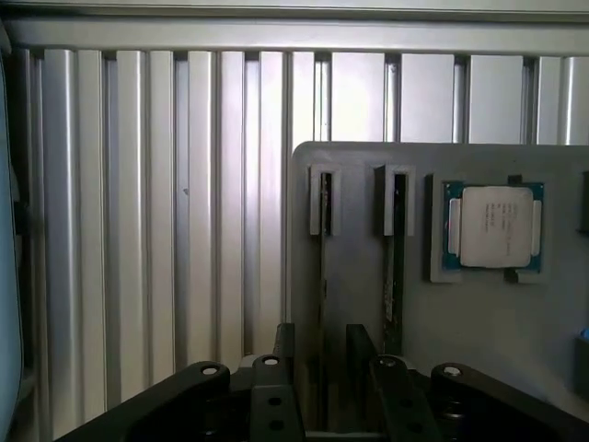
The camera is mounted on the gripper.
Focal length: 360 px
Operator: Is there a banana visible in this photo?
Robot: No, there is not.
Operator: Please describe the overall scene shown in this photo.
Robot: A grey fixture rests on a ribbed, silver-coloured metal surface. It holds a square chip with a metallic cover and has two narrow slots with thin upright strips in them. Black gripper fingers extend into view from the bottom edge.
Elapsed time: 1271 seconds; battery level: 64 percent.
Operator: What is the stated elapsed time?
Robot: 1271 seconds
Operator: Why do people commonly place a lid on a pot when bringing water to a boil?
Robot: A lid traps heat, so the water boils more quickly.
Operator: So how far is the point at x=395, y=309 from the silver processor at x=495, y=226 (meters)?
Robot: 0.068
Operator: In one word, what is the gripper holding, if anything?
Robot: Nothing
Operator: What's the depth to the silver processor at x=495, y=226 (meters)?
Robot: 0.187
